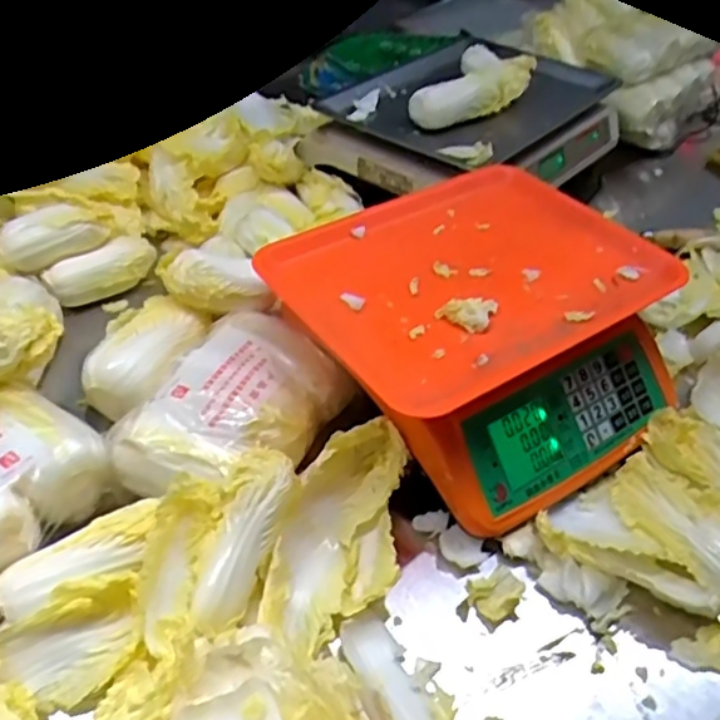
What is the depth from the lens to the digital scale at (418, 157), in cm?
86.6
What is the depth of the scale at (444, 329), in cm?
59.1
